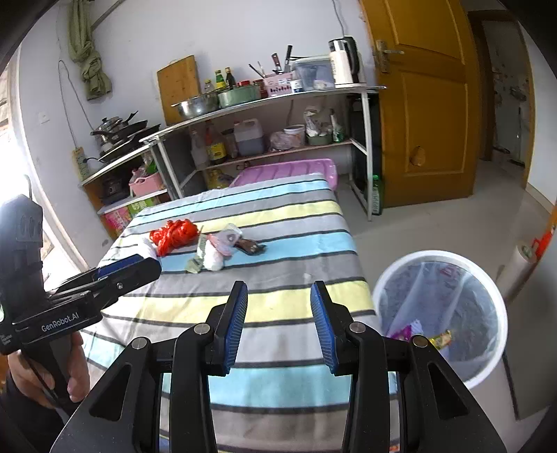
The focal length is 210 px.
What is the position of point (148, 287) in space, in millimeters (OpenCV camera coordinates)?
(-223, 92, 317)

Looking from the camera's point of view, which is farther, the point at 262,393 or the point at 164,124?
the point at 164,124

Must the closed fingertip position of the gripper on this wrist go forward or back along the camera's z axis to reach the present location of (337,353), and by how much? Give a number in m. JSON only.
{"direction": "back", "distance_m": 0.061}

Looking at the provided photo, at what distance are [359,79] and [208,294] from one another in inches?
36.34

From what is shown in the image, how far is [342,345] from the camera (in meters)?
0.07

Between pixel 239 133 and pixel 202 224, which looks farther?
pixel 239 133

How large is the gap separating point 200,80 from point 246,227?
1.22 metres

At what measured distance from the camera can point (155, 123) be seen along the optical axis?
117.5 cm

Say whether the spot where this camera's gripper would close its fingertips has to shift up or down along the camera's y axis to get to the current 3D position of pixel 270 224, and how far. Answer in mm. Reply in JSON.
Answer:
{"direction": "up", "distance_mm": 55}

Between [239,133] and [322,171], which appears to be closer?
[322,171]

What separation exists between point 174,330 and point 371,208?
1.09 meters

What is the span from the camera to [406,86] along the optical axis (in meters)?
0.74

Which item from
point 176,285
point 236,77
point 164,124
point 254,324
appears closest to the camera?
point 254,324

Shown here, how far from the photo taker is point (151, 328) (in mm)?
246

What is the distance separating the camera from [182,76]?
0.98 meters

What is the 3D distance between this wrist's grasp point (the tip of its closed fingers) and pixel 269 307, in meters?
0.13

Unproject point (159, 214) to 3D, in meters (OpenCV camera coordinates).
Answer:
(-0.339, -0.058, 0.550)

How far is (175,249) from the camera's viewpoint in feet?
1.29

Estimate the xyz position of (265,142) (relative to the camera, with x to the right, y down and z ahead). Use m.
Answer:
(-0.068, -0.549, 1.206)

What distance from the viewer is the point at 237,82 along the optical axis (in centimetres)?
105.0

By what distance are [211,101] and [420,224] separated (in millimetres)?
1316

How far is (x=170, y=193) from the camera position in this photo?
1026 mm

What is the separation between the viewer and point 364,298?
231 millimetres

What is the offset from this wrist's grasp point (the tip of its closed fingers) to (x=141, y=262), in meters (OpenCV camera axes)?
(-0.103, -0.015, 0.007)

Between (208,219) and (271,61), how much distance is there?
1.00 metres

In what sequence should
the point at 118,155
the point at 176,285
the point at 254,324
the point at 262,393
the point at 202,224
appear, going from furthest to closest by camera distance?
the point at 118,155 > the point at 202,224 > the point at 176,285 > the point at 254,324 > the point at 262,393

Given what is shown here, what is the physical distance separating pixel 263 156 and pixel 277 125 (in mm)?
250
